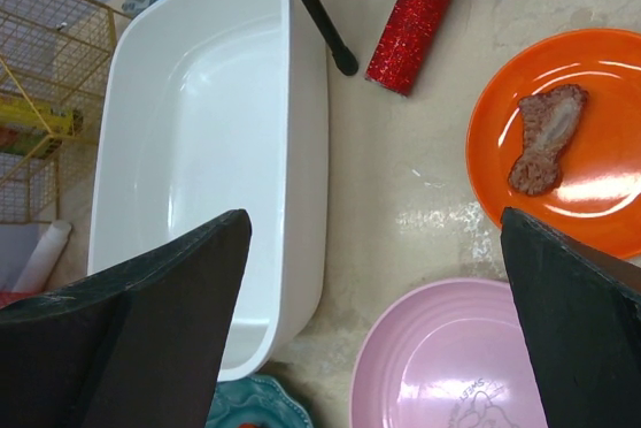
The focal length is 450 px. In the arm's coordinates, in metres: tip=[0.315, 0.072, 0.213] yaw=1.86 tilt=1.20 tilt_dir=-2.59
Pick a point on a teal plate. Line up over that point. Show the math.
Teal plate: pixel (251, 399)
Where the gripper would land: (534, 248)
Offset right in the picture ≈ -0.257 m
Offset up in the picture ≈ -0.129 m
Picture right, in the arm's axes = (cos(yaw), sin(yaw)) = (cos(1.86), sin(1.86)) = (-0.285, 0.958)
Picture up, in the arm's axes = (-sin(yaw), cos(yaw)) = (-0.958, -0.285)
Move = offset right · picture right + offset up · picture up = -0.257 · (-0.285, 0.958) + (-0.129) · (-0.958, -0.285) = (0.197, -0.209) m
New position = tip + move = (0.315, 0.072) + (0.197, -0.209) = (0.512, -0.137) m
Length of the move = √(0.197² + (-0.209)²) = 0.287 m
Lined up already (within 0.02 m)? 0.287 ≥ 0.02, so no
